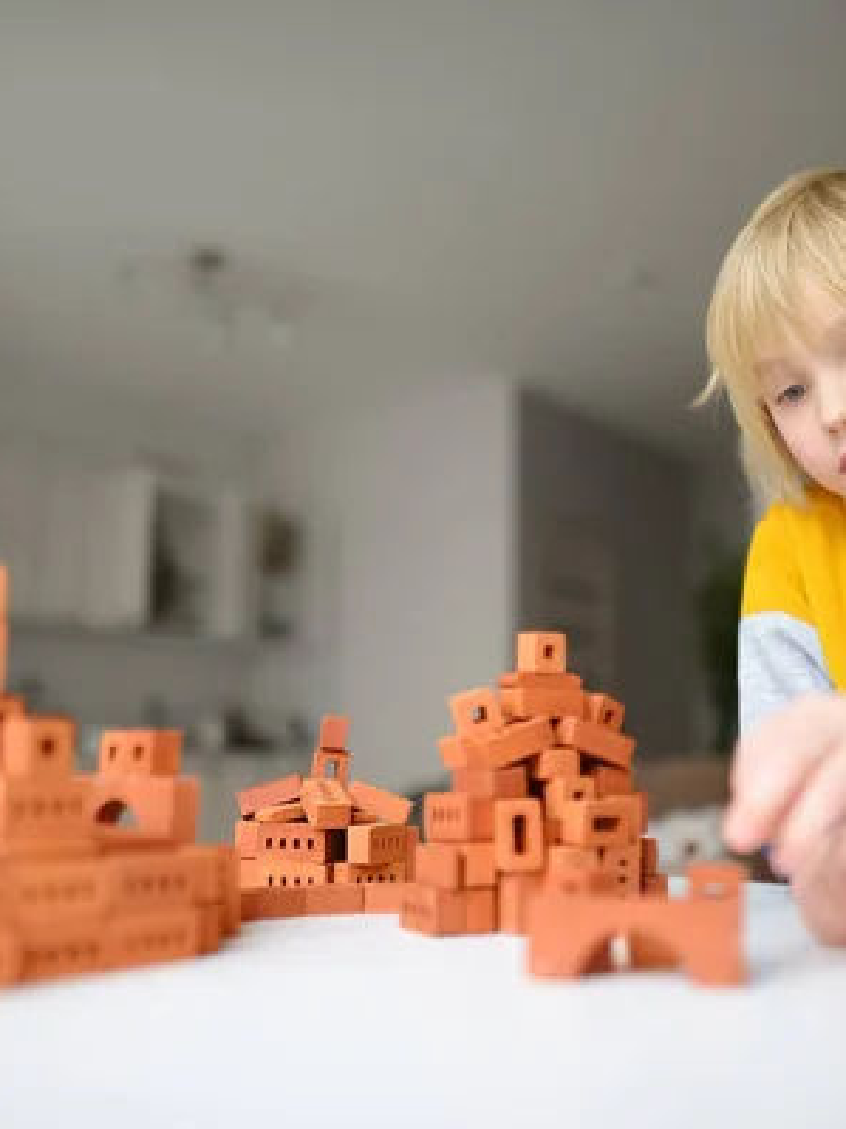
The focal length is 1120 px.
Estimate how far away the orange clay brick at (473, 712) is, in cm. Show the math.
Edge pixels: (451, 720), (501, 706)
True size ~ 3.1 cm
Size in pixels = sqrt((501 - 451)**2 + (720 - 706)**2) = 52 px
Distance = focal length * true size / size in pixels = 1120 * 3.1 / 52 = 66.8 cm
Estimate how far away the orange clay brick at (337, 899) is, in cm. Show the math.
Edge pixels: (305, 900), (363, 898)
True size ~ 3.8 cm
Size in pixels = sqrt((363 - 305)**2 + (900 - 898)**2) = 58 px
Distance = focal length * true size / size in pixels = 1120 * 3.8 / 58 = 73.4 cm
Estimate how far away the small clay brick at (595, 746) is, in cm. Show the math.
Edge pixels: (554, 727), (633, 755)
True size ~ 5.1 cm
Size in pixels = sqrt((633 - 554)**2 + (755 - 727)**2) = 84 px
Distance = focal length * true size / size in pixels = 1120 * 5.1 / 84 = 68.0 cm
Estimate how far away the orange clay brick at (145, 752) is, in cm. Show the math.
Edge pixels: (98, 751), (182, 752)
True size ~ 4.8 cm
Size in pixels = sqrt((182 - 98)**2 + (752 - 751)**2) = 84 px
Distance = focal length * true size / size in pixels = 1120 * 4.8 / 84 = 64.0 cm
